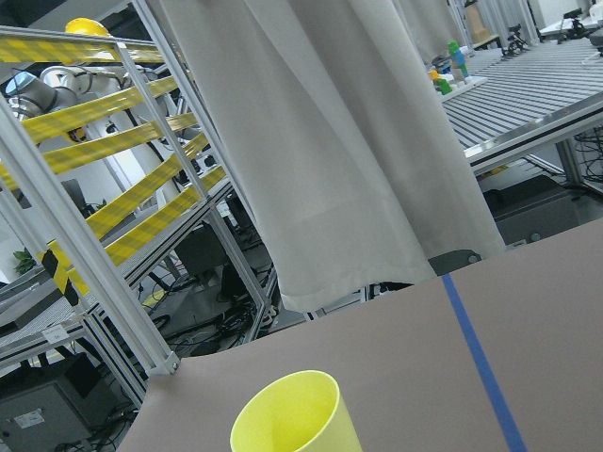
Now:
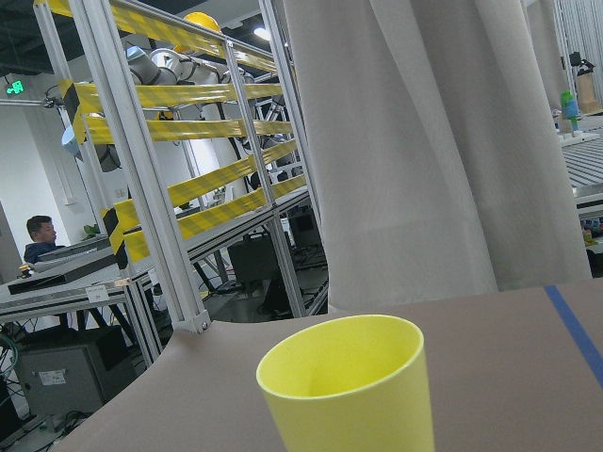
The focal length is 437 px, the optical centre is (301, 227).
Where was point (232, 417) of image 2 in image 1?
[219, 451]
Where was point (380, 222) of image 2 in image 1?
[310, 211]
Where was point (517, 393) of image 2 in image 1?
[424, 383]
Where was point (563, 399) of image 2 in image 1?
[453, 383]
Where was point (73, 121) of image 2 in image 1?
out of view
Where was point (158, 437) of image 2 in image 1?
out of view
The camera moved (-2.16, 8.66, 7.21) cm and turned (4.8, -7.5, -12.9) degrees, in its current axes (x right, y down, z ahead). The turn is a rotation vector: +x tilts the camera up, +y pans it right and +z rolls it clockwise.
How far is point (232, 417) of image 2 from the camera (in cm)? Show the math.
In image 1: (219, 451)
Lens distortion: small
Corrected for the turn = (219, 451) rotated by (-4.8, 7.5, 12.9) degrees = (221, 475)
Disparity in y = 475 − 417 = 58 px
Pixels from centre = 475 − 227 = 248 px
Depth = (focal length × move down − pixels from centre × move ahead) ÷ disparity = (437 × 8.66 − 248 × 7.21) ÷ 58 = (3784.42 − 1788.08) ÷ 58 = 1996.34 ÷ 58 = 34.4 cm
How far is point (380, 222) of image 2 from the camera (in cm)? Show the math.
In image 1: (310, 211)
Lens distortion: small
Corrected for the turn = (310, 211) rotated by (-4.8, 7.5, 12.9) degrees = (367, 256)
Disparity in y = 256 − 222 = 34 px
Pixels from centre = 256 − 227 = 29 px
Depth = (focal length × move down − pixels from centre × move ahead) ÷ disparity = (437 × 8.66 − 29 × 7.21) ÷ 34 = (3784.42 − 209.09) ÷ 34 = 3575.33 ÷ 34 = 105.2 cm
